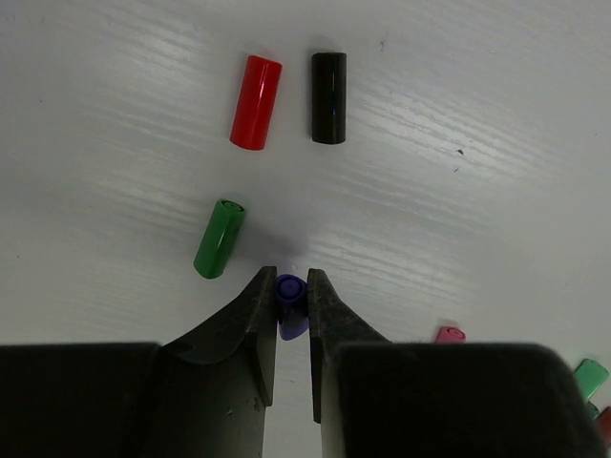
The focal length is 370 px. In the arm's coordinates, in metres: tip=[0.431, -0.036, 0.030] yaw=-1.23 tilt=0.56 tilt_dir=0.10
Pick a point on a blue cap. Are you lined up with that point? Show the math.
Blue cap: at (291, 288)
Where the gripper would land: (293, 274)
Offset right in the picture ≈ -0.002 m
Offset up in the picture ≈ 0.002 m
Picture right, in the arm's axes = (cos(yaw), sin(yaw)) = (cos(-1.23), sin(-1.23)) = (0.334, -0.942)
Picture up, in the arm's axes = (-sin(yaw), cos(yaw)) = (0.942, 0.334)
Move = offset right × picture right + offset up × picture up = -0.002 × (0.334, -0.942) + 0.002 × (0.942, 0.334) = (0.001, 0.003) m
Goal = tip + move = (0.431, -0.036) + (0.001, 0.003) = (0.432, -0.033) m
Length of the move = √(0.001² + 0.003²) = 0.003 m
Lined up (within 0.02 m)? 0.003 < 0.02, so yes
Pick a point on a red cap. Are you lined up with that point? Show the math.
Red cap: at (262, 73)
Where the gripper would land: (293, 274)
Offset right in the picture ≈ -0.010 m
Offset up in the picture ≈ 0.074 m
Picture right, in the arm's axes = (cos(yaw), sin(yaw)) = (cos(-1.23), sin(-1.23)) = (0.334, -0.942)
Picture up, in the arm's axes = (-sin(yaw), cos(yaw)) = (0.942, 0.334)
Move = offset right × picture right + offset up × picture up = -0.010 × (0.334, -0.942) + 0.074 × (0.942, 0.334) = (0.066, 0.034) m
Goal = tip + move = (0.431, -0.036) + (0.066, 0.034) = (0.497, -0.002) m
Length of the move = √(0.066² + 0.034²) = 0.074 m
Lined up (within 0.02 m)? 0.074 ≥ 0.02, so no
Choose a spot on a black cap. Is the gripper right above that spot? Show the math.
Black cap: at (327, 64)
Where the gripper would land: (293, 274)
Offset right in the picture ≈ 0.013 m
Offset up in the picture ≈ 0.077 m
Picture right, in the arm's axes = (cos(yaw), sin(yaw)) = (cos(-1.23), sin(-1.23)) = (0.334, -0.942)
Picture up, in the arm's axes = (-sin(yaw), cos(yaw)) = (0.942, 0.334)
Move = offset right × picture right + offset up × picture up = 0.013 × (0.334, -0.942) + 0.077 × (0.942, 0.334) = (0.077, 0.013) m
Goal = tip + move = (0.431, -0.036) + (0.077, 0.013) = (0.508, -0.023) m
Length of the move = √(0.077² + 0.013²) = 0.078 m
Lined up (within 0.02 m)? 0.078 ≥ 0.02, so no
